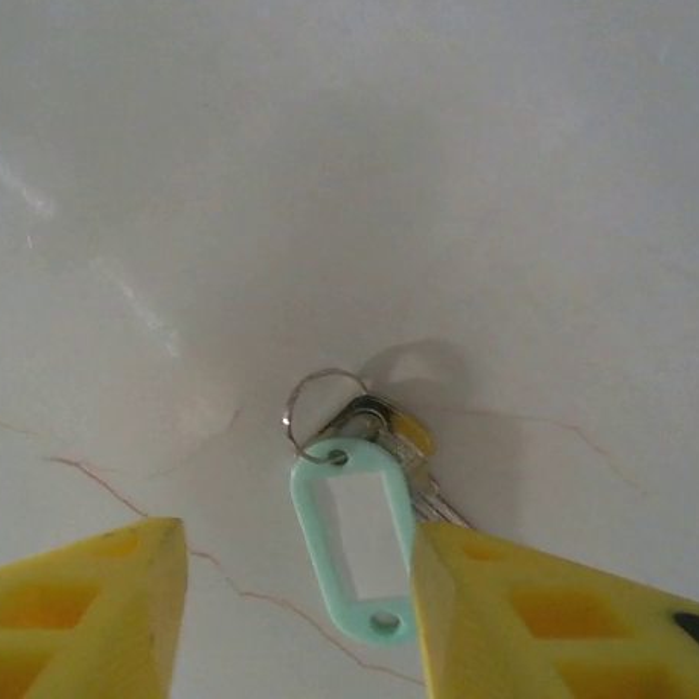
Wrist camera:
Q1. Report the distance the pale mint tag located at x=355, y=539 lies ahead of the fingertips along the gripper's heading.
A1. Around 20 mm forward.

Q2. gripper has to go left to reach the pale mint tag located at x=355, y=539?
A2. no

